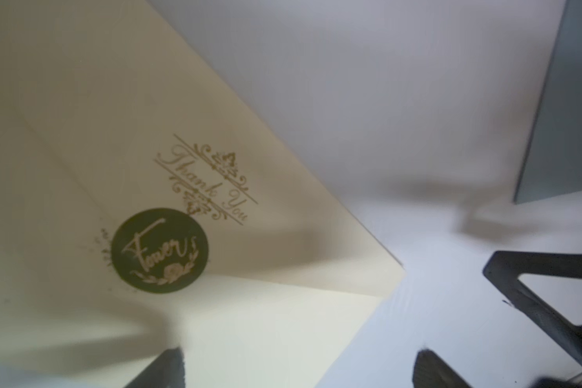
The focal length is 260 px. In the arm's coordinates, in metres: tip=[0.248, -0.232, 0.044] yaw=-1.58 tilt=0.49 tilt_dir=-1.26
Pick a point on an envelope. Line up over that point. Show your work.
Envelope: pixel (84, 125)
Going straight down, the gripper lands at: (270, 312)
Error right in the picture ≈ -0.053 m
Error up in the picture ≈ 0.078 m
Picture right, in the arm's axes = (cos(yaw), sin(yaw)) = (cos(-1.58), sin(-1.58)) = (-0.009, -1.000)
Picture up, in the arm's axes = (-sin(yaw), cos(yaw)) = (1.000, -0.009)
Move = error right × picture right + error up × picture up = -0.053 × (-0.009, -1.000) + 0.078 × (1.000, -0.009) = (0.078, 0.052) m
New position = tip + move = (0.248, -0.232) + (0.078, 0.052) = (0.326, -0.180) m
Distance to move = √(0.078² + 0.052²) = 0.094 m
Lined up already (within 0.02 m)? 0.094 ≥ 0.02, so no
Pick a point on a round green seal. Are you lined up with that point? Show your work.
Round green seal: pixel (160, 247)
Going straight down, the gripper lands at: (270, 312)
Error right in the picture ≈ -0.039 m
Error up in the picture ≈ 0.039 m
Picture right, in the arm's axes = (cos(yaw), sin(yaw)) = (cos(-1.58), sin(-1.58)) = (-0.009, -1.000)
Picture up, in the arm's axes = (-sin(yaw), cos(yaw)) = (1.000, -0.009)
Move = error right × picture right + error up × picture up = -0.039 × (-0.009, -1.000) + 0.039 × (1.000, -0.009) = (0.039, 0.039) m
New position = tip + move = (0.248, -0.232) + (0.039, 0.039) = (0.287, -0.193) m
Distance to move = √(0.039² + 0.039²) = 0.055 m
Lined up (within 0.02 m)? 0.055 ≥ 0.02, so no
